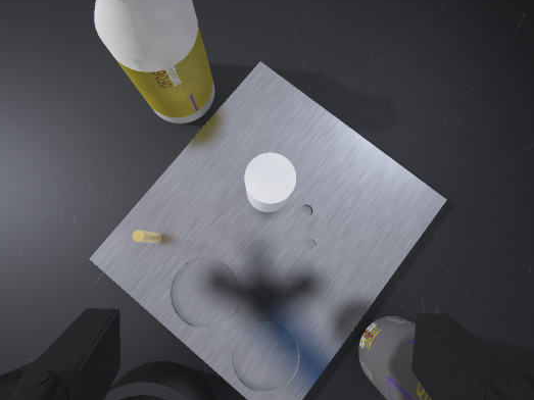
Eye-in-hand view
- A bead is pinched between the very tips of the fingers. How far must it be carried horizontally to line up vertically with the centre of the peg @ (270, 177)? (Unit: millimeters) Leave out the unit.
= 72
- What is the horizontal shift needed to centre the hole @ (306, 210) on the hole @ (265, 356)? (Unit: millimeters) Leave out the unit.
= 111
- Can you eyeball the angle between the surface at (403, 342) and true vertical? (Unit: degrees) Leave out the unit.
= 0
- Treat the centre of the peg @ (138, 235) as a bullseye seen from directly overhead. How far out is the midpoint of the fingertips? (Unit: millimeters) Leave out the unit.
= 89
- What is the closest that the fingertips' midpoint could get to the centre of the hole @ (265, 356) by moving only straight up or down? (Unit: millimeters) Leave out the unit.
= 50
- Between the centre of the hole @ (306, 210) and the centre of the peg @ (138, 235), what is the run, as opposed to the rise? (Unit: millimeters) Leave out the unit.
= 118
